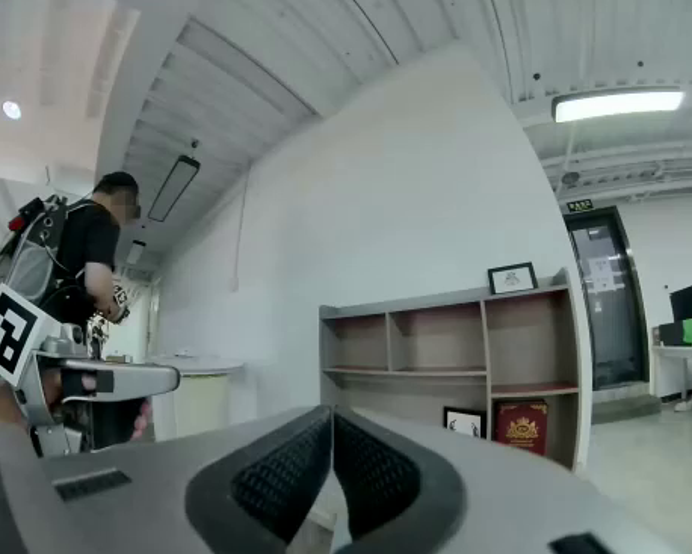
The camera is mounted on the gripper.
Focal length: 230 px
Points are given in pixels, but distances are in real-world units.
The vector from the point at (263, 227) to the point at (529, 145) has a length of 1.61 m.
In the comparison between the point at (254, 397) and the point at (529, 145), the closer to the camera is the point at (529, 145).
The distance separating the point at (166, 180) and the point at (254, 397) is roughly 1.91 m.
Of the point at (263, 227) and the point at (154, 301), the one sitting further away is the point at (154, 301).
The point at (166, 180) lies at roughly 1.59 m from the camera.
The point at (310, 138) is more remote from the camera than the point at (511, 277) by 0.88 m.
